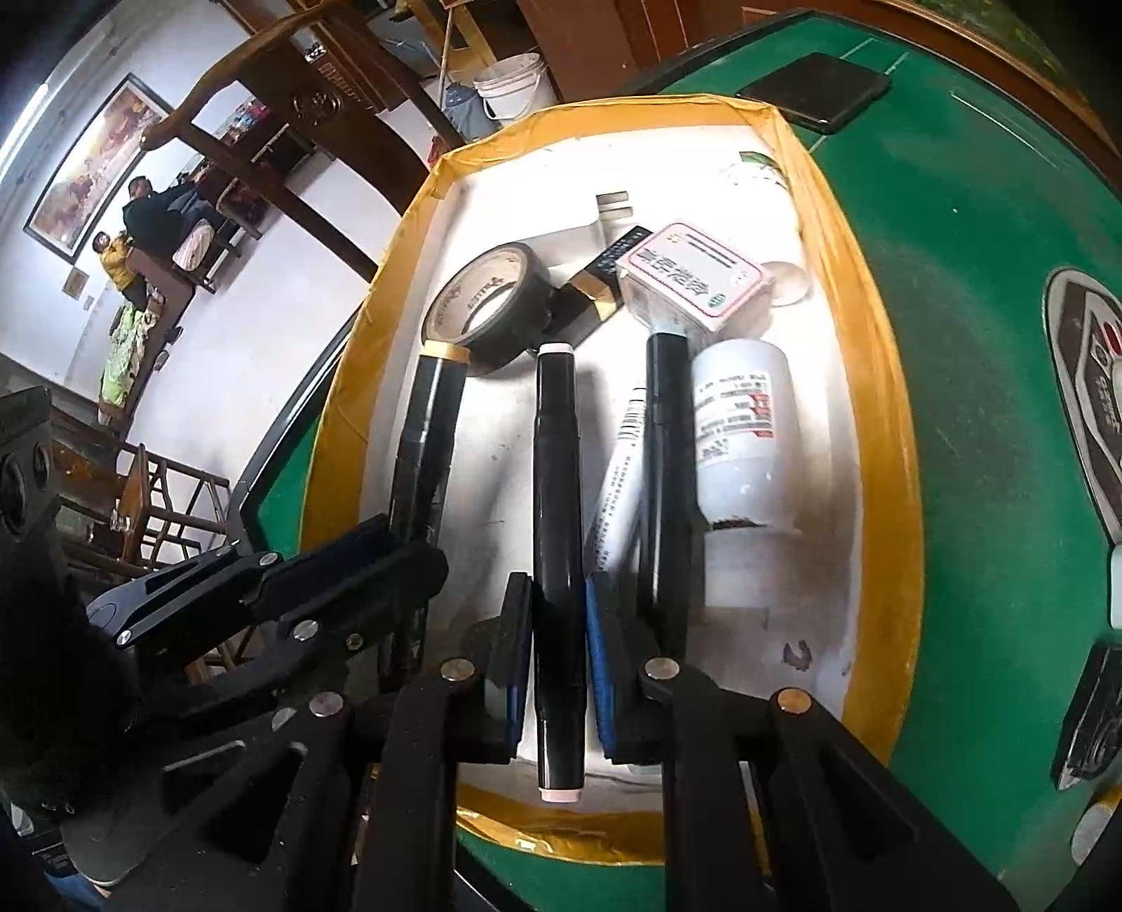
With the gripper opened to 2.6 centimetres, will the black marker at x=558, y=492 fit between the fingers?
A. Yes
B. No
A.

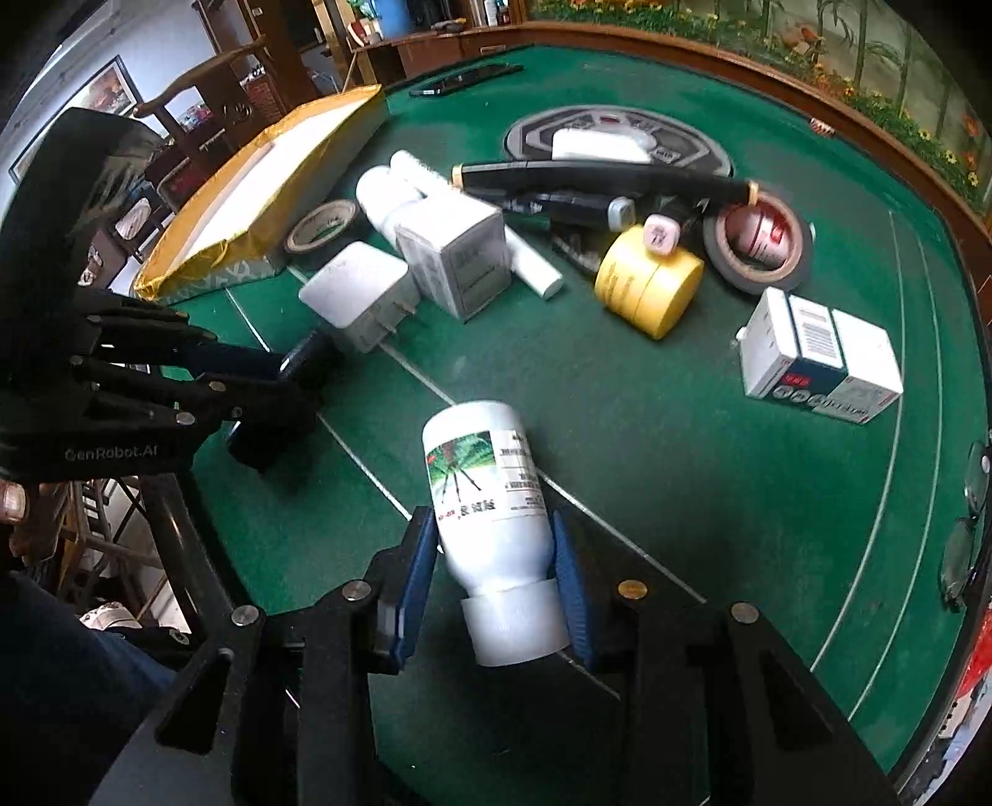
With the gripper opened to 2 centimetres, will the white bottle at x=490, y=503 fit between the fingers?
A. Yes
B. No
B.

